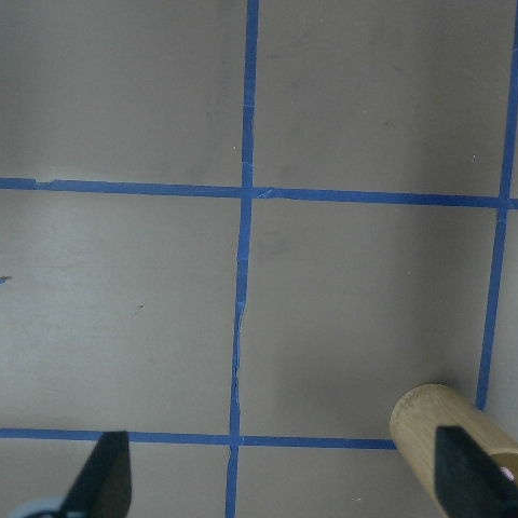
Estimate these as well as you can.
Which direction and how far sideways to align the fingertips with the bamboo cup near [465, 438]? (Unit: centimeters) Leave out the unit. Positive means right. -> 4.8
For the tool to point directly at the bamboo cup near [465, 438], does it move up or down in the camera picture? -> up
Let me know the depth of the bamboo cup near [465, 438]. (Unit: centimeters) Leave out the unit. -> 13.4
